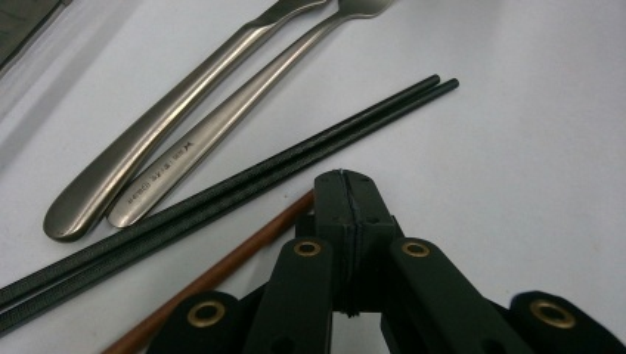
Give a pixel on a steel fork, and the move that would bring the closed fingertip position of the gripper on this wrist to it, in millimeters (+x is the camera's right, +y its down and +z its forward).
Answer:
[223,124], offset (-44, -26, 9)

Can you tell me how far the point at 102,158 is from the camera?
113mm

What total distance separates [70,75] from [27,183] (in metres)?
0.048

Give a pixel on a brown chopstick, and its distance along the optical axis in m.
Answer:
(223, 269), 0.103 m

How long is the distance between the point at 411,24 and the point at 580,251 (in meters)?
0.112

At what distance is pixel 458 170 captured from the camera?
0.118 meters

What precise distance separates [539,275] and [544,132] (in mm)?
56

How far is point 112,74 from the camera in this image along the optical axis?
0.439 feet

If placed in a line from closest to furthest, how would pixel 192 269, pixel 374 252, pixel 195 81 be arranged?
pixel 374 252, pixel 192 269, pixel 195 81

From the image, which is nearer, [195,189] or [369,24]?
[195,189]

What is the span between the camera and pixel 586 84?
0.435 ft

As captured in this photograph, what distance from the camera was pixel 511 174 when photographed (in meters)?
0.117

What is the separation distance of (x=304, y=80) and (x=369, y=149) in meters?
0.041

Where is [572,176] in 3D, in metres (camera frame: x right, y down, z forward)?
(0.096, 0.000, 0.117)

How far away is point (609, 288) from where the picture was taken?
0.103 meters

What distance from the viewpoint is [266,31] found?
0.137 m

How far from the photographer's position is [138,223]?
107 mm

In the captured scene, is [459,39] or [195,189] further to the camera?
[459,39]

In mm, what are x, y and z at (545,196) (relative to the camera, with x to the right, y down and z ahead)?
(84, 7, 114)
